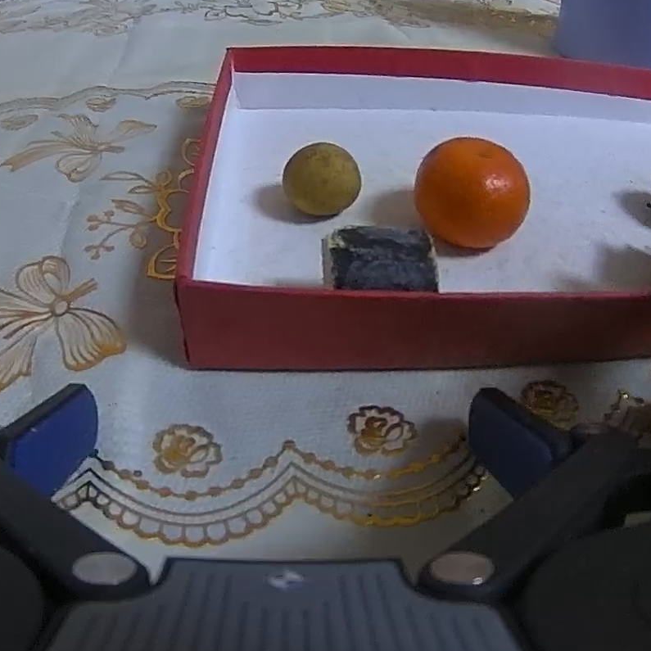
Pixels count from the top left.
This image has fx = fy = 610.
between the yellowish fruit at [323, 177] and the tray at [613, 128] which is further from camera That's the tray.
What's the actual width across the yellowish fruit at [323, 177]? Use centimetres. About 2.9 centimetres across.
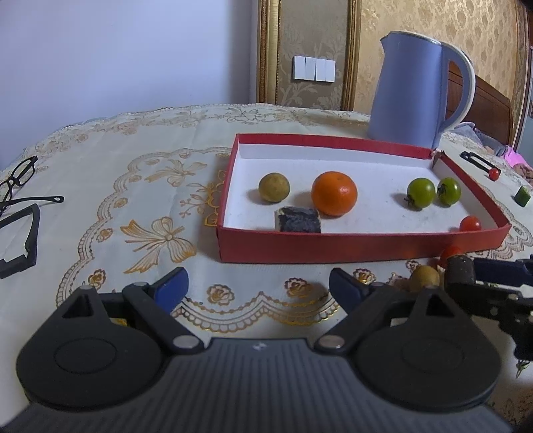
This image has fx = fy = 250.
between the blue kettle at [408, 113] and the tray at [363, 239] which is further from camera That's the blue kettle.
